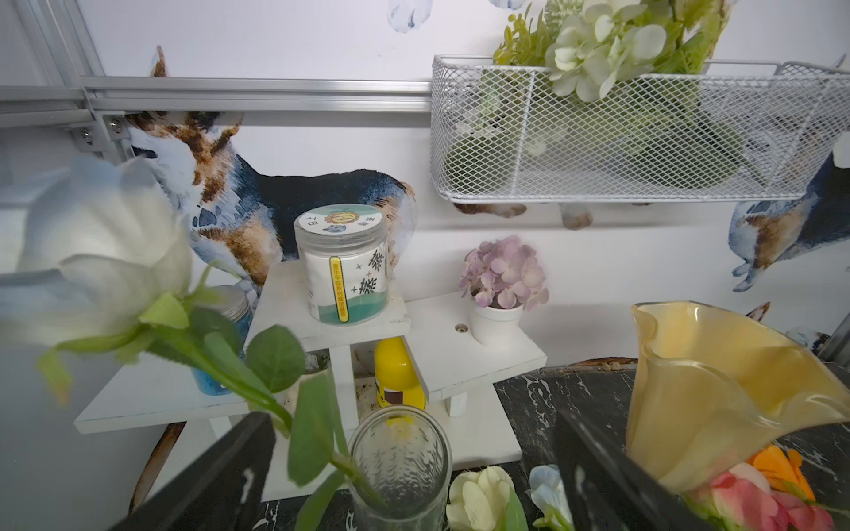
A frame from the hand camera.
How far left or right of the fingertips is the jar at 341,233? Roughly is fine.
Left by 6 cm
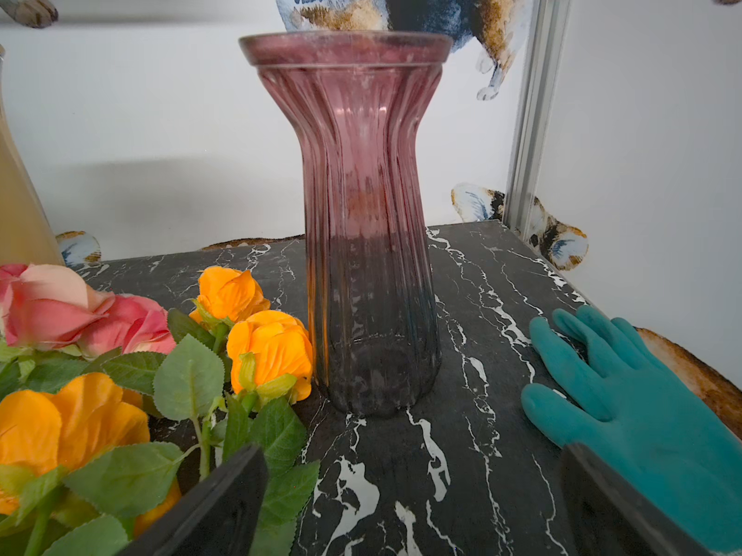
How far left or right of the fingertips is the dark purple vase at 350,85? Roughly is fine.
Left by 3 cm
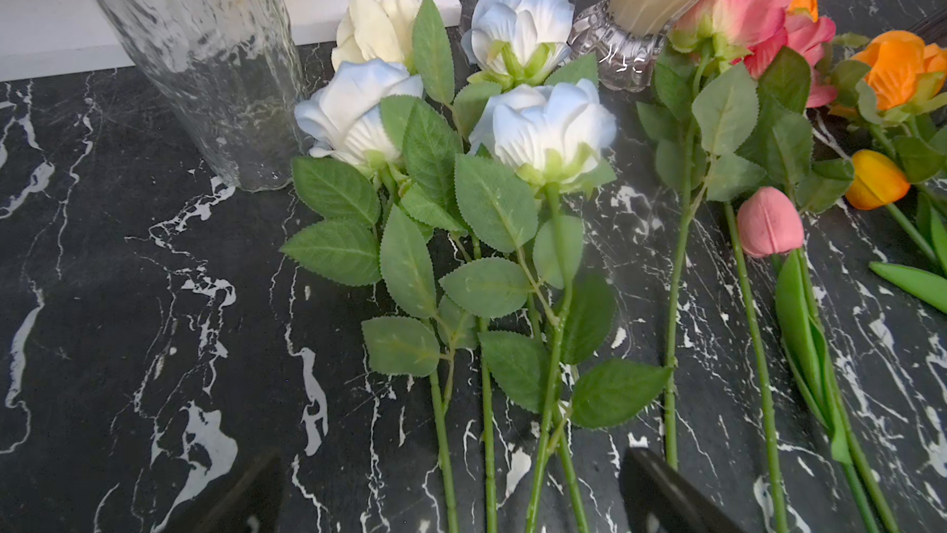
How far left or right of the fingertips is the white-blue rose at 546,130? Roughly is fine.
Right by 5 cm
